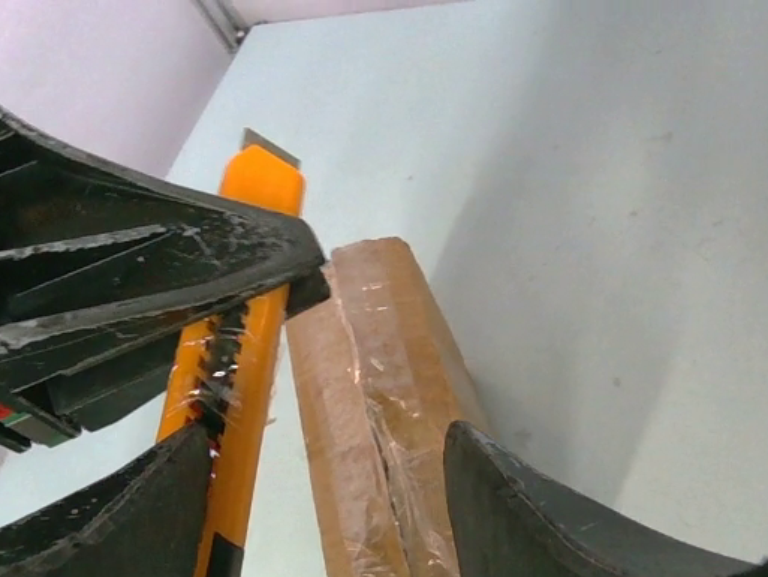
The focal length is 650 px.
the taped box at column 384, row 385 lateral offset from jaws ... 2.7 centimetres right
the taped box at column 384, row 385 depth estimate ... 29.2 centimetres
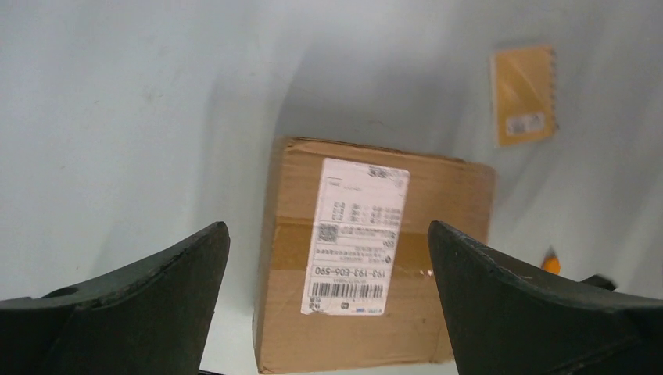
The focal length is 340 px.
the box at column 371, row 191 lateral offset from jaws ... 3.4 centimetres right
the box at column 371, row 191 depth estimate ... 27.7 centimetres
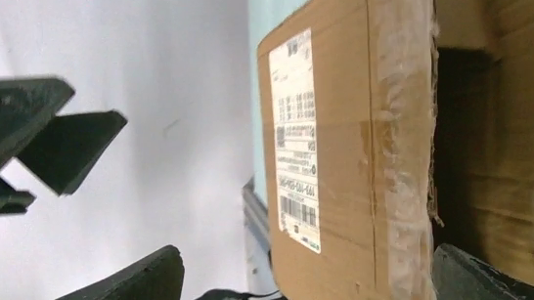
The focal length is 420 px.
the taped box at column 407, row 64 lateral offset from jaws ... 3.9 centimetres right
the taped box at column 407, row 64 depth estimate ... 16.2 centimetres
